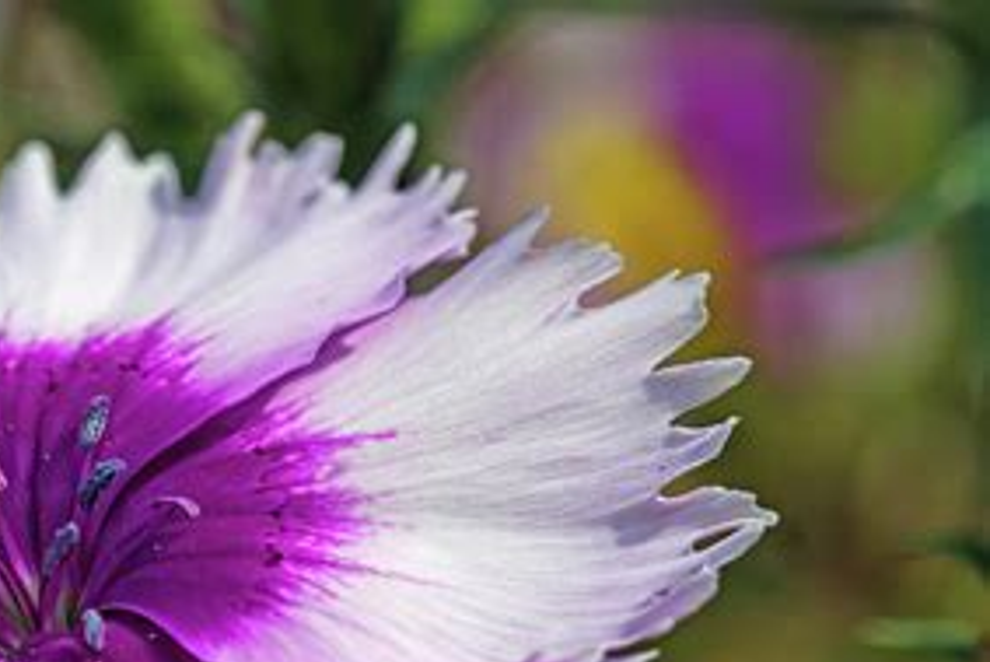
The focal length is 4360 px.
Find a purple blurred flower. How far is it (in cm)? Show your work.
Position in the image: (694, 169)
Edges: (508, 50), (925, 316)
Span in pixels = √((925 − 508)² + (316 − 50)²) = 495 px
Physical span ≈ 3.5 cm
Depth = focal length × physical span / span in pixels = 4360 × 3.5 / 495 = 30.8 cm
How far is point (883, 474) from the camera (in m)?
0.284
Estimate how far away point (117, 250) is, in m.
0.186
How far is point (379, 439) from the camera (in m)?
0.169
